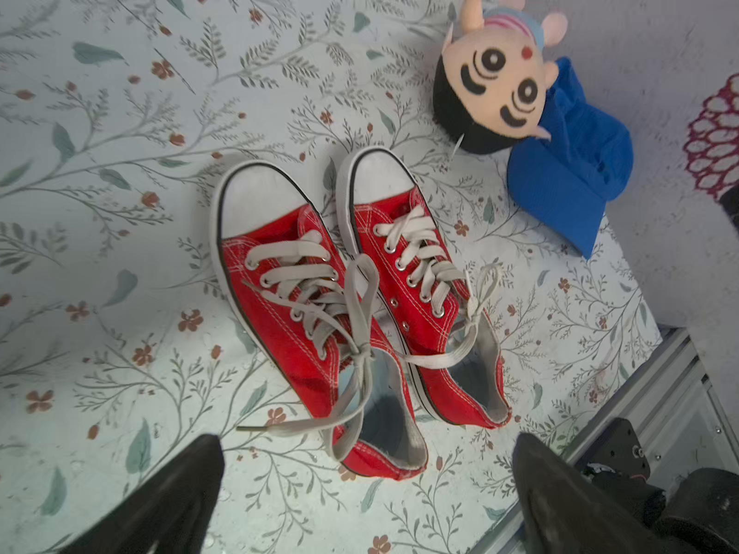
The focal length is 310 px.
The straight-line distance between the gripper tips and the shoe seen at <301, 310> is 12.3 centimetres.
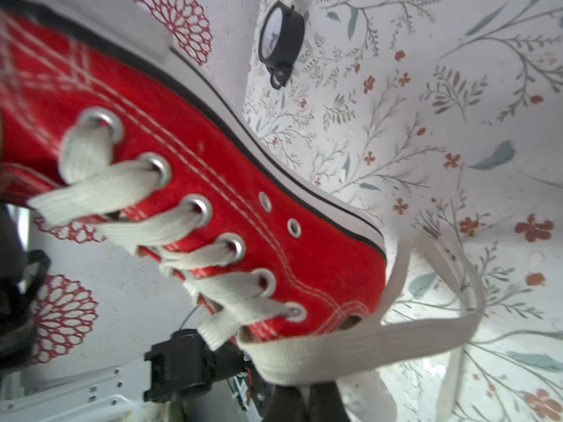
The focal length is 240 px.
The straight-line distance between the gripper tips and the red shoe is 8.7 centimetres.
